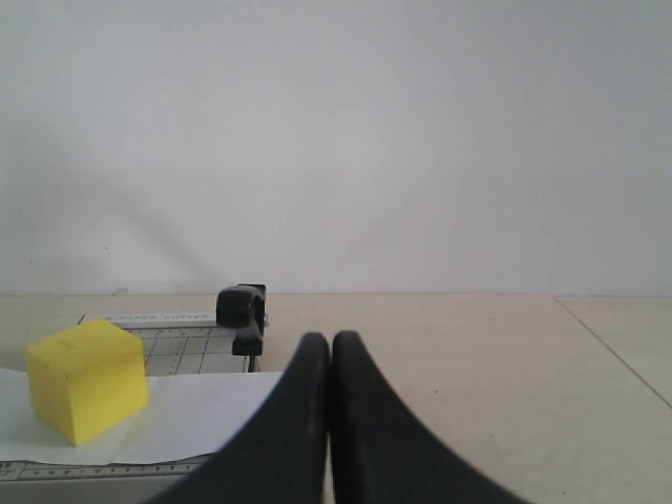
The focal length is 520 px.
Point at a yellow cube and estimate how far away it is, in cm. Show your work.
Location: (85, 368)
Endpoints: (32, 402), (143, 361)
Size in pixels = √((143 - 32)² + (402 - 361)²) = 118 px
Physical size ≈ 9.0 cm
Distance from the camera = focal length × physical size / size in pixels = 520 × 9.0 / 118 = 39.7 cm
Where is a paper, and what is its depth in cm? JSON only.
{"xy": [194, 412], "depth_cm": 42.5}
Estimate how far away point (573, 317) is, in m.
0.676
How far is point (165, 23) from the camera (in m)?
0.578
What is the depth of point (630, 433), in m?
0.471
